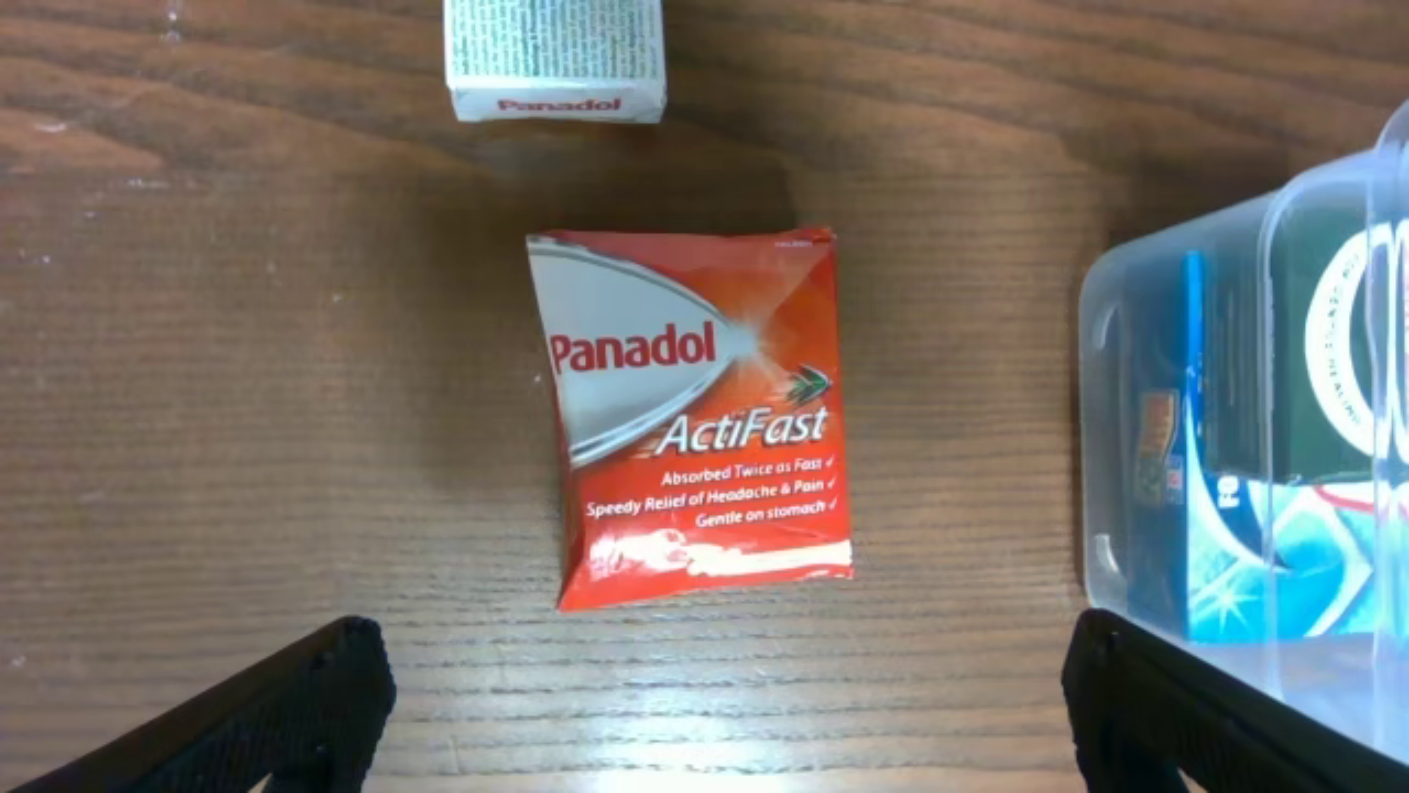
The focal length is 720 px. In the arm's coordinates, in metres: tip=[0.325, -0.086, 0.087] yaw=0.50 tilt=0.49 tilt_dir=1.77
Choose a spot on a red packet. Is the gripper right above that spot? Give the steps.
Red packet: pixel (687, 318)
Where the gripper would land: (661, 558)
Gap right in the image: about 0.005 m
Gap up in the image: about 0.052 m
Image right, in the arm's axes = (cos(yaw), sin(yaw)) = (cos(0.50), sin(0.50)) = (0.878, 0.479)
Image up, in the arm's axes = (-sin(yaw), cos(yaw)) = (-0.479, 0.878)
Move = gap right * image right + gap up * image up = 0.005 * (0.878, 0.479) + 0.052 * (-0.479, 0.878) = (-0.021, 0.048) m
Goal = tip + move = (0.325, -0.086) + (-0.021, 0.048) = (0.304, -0.038) m
Distance to move = sqrt((-0.021)^2 + 0.048^2) = 0.052 m
Lined up (within 0.02 m)? 0.052 >= 0.02, so no
